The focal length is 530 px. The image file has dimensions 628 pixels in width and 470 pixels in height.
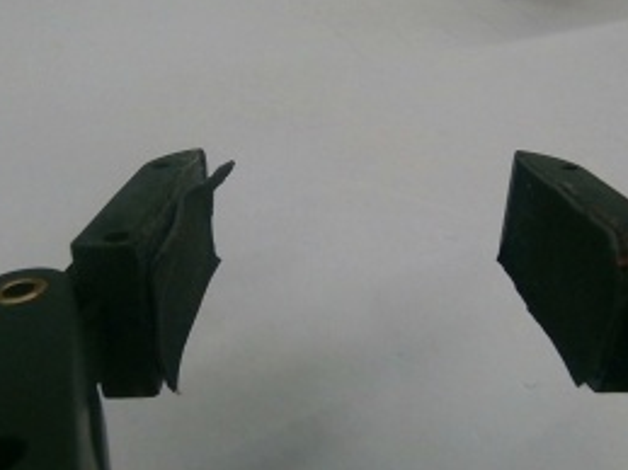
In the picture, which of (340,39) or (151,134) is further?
(340,39)

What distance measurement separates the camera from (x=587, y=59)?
0.903ft

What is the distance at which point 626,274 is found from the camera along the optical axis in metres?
0.07

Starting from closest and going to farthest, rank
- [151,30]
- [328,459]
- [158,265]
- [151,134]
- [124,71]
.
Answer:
1. [158,265]
2. [328,459]
3. [151,134]
4. [124,71]
5. [151,30]

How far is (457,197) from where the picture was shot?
195mm

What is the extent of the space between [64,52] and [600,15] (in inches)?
11.86

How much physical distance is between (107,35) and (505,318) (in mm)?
211

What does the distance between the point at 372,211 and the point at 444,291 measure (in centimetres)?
3.9

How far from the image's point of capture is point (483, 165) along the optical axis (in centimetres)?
20.9

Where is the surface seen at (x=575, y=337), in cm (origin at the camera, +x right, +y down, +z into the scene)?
(4.4, 1.7, 8.7)

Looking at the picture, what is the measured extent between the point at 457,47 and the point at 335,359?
192mm

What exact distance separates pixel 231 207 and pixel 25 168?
0.07 meters

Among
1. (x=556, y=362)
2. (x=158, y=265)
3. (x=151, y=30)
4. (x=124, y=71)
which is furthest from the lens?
(x=151, y=30)

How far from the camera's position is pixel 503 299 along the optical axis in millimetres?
166

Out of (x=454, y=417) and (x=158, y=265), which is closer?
(x=158, y=265)

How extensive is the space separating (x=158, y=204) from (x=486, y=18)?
269 millimetres

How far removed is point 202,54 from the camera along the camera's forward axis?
0.24 m

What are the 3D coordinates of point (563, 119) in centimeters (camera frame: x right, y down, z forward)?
(11.5, -5.3, 23.6)

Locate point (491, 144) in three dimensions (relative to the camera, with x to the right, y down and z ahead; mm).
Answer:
(75, -38, 219)

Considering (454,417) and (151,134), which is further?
(151,134)

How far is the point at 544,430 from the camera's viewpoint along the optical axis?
0.14 meters

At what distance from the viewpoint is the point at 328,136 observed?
0.21 m

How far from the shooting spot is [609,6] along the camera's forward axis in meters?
0.32
